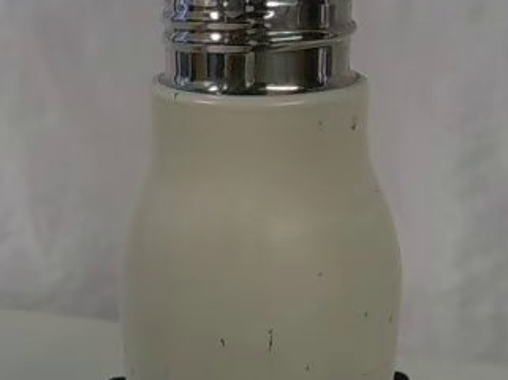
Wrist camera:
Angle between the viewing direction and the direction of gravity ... 74°
